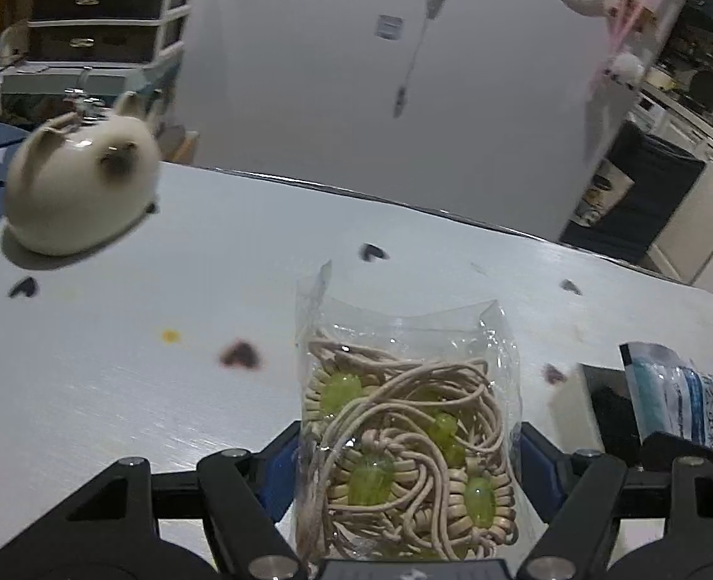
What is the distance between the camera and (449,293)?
48.1 cm

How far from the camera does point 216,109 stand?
110.1 centimetres

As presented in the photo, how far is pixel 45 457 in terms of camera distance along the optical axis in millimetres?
251

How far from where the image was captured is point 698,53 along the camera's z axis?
90.39 inches

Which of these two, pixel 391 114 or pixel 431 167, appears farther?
pixel 431 167

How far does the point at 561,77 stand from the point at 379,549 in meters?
1.193

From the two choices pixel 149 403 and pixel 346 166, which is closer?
pixel 149 403

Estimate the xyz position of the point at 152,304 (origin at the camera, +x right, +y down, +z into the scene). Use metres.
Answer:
(-0.175, 0.010, 0.375)

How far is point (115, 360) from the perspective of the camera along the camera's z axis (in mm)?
325

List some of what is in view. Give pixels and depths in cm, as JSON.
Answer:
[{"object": "cream cat-shaped plush", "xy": [79, 190], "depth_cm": 35.8}, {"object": "white table", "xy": [98, 398], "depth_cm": 29.8}]

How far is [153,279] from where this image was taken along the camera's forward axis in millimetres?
397

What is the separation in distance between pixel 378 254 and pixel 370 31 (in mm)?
741

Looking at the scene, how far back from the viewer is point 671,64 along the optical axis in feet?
8.334

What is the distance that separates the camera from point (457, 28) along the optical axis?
0.962 metres

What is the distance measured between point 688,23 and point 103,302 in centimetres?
380.4

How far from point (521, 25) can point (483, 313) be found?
85.2cm

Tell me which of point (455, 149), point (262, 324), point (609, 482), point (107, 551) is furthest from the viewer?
point (455, 149)

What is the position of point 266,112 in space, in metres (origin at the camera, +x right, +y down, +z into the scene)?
(-0.234, -0.445, 1.111)
